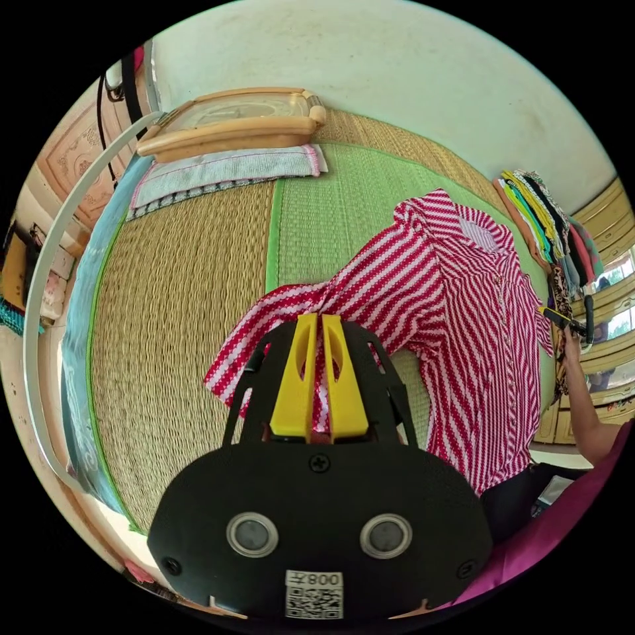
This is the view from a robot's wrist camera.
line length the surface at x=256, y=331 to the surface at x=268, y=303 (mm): 31
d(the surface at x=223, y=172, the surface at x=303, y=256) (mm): 211
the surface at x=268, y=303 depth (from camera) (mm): 187
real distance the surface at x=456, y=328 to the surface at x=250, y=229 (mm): 353
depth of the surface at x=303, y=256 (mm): 236
